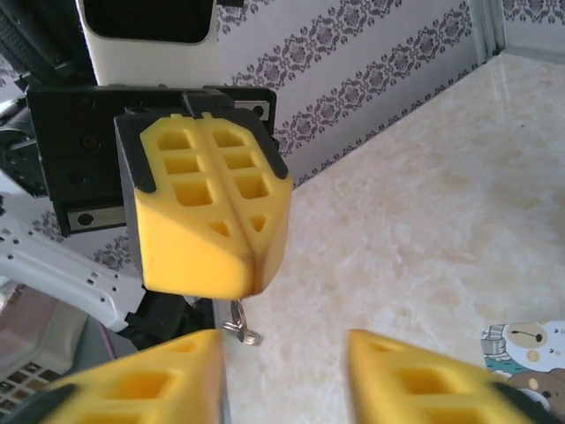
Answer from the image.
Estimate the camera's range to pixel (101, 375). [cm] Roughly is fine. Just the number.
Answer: 7
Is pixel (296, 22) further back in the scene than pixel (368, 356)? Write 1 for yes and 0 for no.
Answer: 1
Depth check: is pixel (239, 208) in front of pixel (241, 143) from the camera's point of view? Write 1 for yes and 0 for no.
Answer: 1
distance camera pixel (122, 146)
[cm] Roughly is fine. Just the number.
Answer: 10
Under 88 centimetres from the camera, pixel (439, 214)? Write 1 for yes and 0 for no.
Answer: 1
